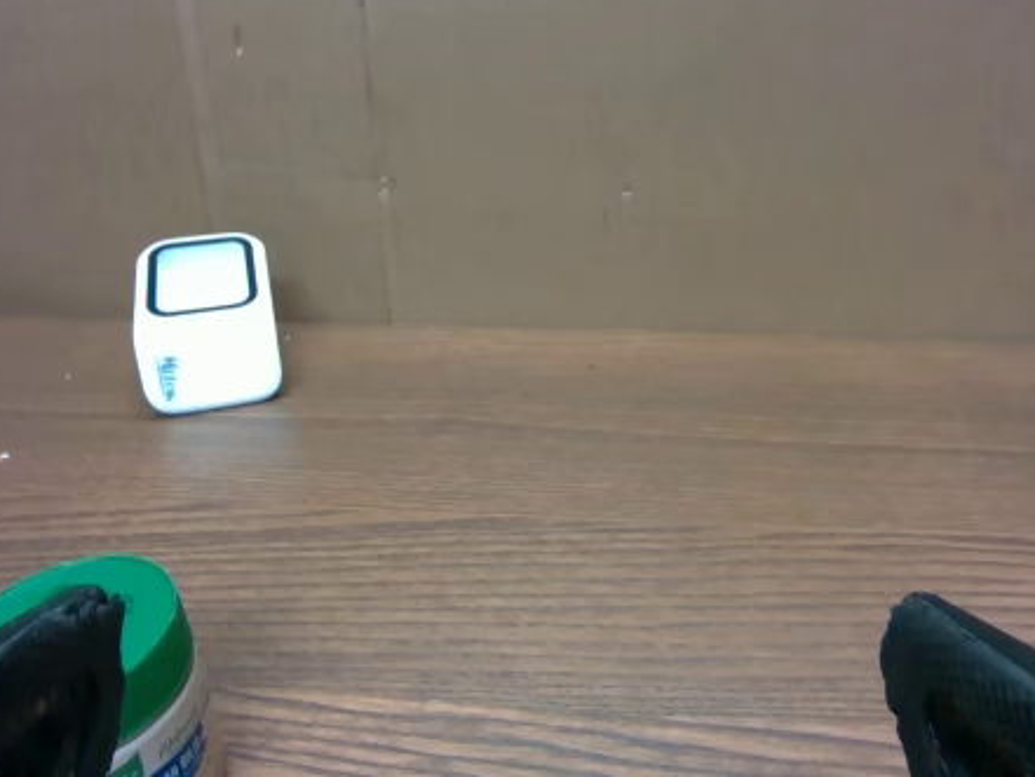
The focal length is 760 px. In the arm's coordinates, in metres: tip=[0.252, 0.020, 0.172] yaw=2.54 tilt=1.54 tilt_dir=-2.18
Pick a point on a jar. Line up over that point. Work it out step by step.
Jar: at (165, 726)
Where the gripper would land: below the image
Gap right in the image ≈ -0.109 m
Gap up in the image ≈ 0.085 m
Image right, in the arm's axes = (cos(yaw), sin(yaw)) = (cos(2.54), sin(2.54)) = (-0.824, 0.566)
Image up, in the arm's axes = (-sin(yaw), cos(yaw)) = (-0.566, -0.824)
Move = gap right * image right + gap up * image up = -0.109 * (-0.824, 0.566) + 0.085 * (-0.566, -0.824) = (0.042, -0.132) m
Goal = tip + move = (0.252, 0.020) + (0.042, -0.132) = (0.294, -0.112) m
Distance to move = sqrt(0.042^2 + (-0.132)^2) = 0.139 m
Lined up before moving (within 0.02 m)? 0.139 >= 0.02, so no
